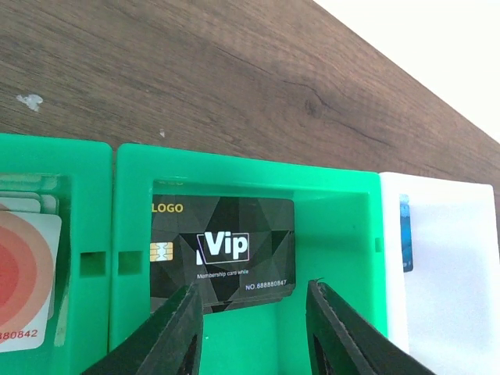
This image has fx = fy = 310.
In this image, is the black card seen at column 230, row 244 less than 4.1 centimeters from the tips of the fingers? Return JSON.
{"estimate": false}

